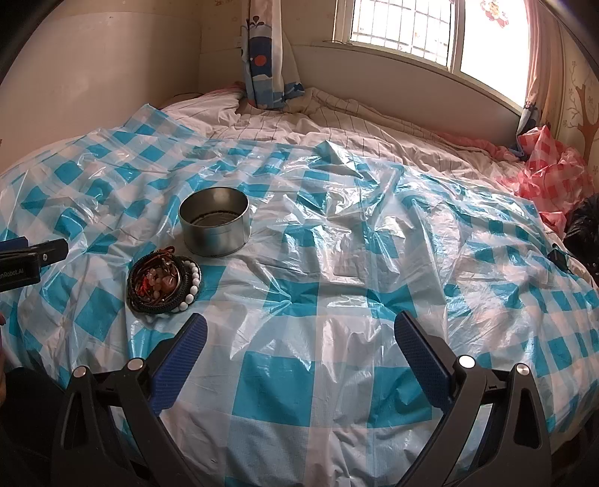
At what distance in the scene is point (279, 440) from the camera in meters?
0.118

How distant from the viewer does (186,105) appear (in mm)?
633

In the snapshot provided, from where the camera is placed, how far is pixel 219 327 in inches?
7.47

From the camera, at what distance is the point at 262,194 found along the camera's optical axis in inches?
15.64

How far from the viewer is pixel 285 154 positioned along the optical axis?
1.889ft

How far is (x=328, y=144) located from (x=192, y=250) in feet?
1.537

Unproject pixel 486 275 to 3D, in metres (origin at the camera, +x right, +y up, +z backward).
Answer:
(0.275, -0.036, -0.259)

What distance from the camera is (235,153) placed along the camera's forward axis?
55.8 centimetres

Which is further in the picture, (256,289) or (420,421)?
(256,289)

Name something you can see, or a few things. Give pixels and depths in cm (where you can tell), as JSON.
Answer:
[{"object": "checked sheet", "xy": [337, 300], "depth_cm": 24.5}, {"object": "round tin", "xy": [214, 232], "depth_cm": 25.7}, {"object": "blue-checked plastic sheet", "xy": [337, 262], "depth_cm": 27.9}, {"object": "bed", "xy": [374, 124]}]

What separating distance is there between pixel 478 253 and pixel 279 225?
323 mm

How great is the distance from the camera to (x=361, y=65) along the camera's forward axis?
816mm

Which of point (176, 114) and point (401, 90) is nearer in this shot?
point (176, 114)

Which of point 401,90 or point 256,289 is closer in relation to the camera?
point 256,289

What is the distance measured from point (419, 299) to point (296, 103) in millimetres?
1048

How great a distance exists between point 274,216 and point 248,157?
0.952 feet

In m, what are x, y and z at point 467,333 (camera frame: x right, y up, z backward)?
(0.179, -0.088, -0.188)

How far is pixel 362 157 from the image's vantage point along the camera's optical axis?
590mm
